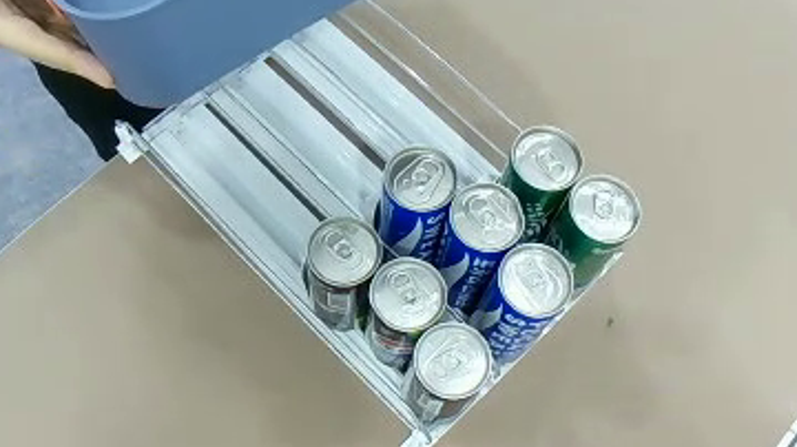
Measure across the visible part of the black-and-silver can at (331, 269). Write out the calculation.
Real size ≈ 4.3 cm
Opposite edges: (307, 263), (369, 280)
Size in the image = √((369 − 307)² + (280 − 263)²) = 64 px
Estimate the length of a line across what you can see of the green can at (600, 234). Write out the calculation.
Real size ≈ 5.1 cm
Opposite edges: (561, 210), (623, 249)
Size in the image = √((623 − 561)² + (249 − 210)²) = 73 px
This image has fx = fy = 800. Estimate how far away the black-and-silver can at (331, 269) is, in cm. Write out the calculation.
Depth = focal length × real size / size in the image = 800 × 4.3 / 64 = 53.8 cm
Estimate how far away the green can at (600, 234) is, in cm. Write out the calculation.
Depth = focal length × real size / size in the image = 800 × 5.1 / 73 = 55.9 cm
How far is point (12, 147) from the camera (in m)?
1.677
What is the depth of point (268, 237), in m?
0.664
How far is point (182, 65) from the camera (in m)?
0.415
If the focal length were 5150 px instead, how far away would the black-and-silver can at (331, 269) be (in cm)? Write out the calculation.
Depth = focal length × real size / size in the image = 5150 × 4.3 / 64 = 346.0 cm
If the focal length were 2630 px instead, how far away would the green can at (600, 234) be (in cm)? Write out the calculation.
Depth = focal length × real size / size in the image = 2630 × 5.1 / 73 = 183.7 cm
